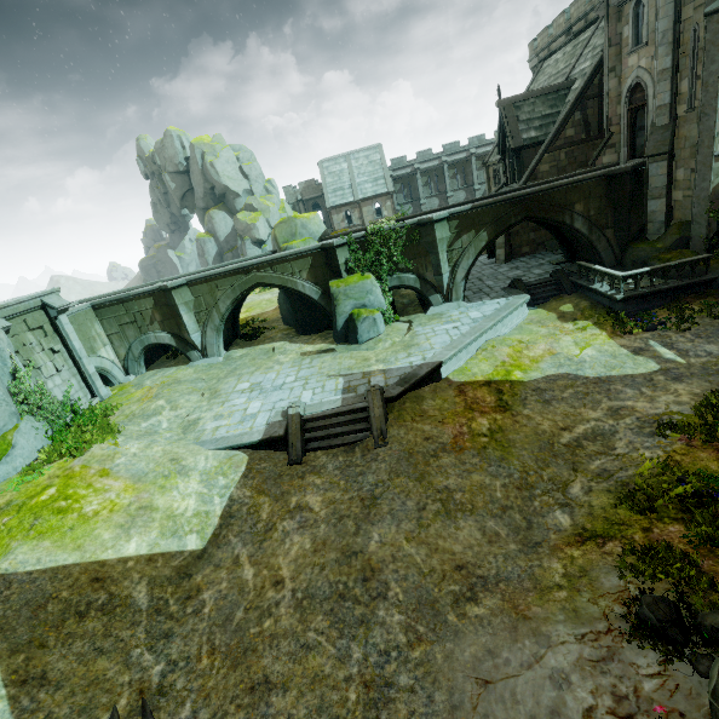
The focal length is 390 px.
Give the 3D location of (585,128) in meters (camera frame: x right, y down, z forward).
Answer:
(14.48, -14.84, 24.82)

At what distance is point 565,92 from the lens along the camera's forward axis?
25578mm

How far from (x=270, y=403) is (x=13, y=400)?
9.10 meters

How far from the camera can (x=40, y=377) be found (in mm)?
17520

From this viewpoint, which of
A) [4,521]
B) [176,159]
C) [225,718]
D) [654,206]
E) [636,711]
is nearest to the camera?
[636,711]

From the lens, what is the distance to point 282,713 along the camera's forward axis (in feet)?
22.5

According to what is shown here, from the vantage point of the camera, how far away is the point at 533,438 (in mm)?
12092

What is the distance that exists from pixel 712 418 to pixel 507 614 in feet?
27.1

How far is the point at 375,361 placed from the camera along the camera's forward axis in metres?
17.2

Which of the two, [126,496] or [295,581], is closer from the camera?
[295,581]

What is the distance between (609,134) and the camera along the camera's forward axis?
2136cm

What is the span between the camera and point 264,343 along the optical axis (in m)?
23.5

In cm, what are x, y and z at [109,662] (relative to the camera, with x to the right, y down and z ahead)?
(-500, 604, 778)

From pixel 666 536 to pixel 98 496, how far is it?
46.5ft

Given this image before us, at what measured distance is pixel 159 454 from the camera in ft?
44.1

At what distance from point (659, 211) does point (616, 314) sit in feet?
20.3

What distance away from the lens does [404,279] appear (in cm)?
2082

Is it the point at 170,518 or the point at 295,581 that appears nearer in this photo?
the point at 295,581

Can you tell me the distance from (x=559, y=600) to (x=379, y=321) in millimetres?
13992

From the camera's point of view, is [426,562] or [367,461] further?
[367,461]

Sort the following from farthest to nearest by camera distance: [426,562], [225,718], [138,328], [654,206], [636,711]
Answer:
1. [138,328]
2. [654,206]
3. [426,562]
4. [225,718]
5. [636,711]

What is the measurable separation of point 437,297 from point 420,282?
1255 mm

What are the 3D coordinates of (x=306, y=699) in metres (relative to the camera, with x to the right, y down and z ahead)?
(-0.94, 6.04, 7.01)
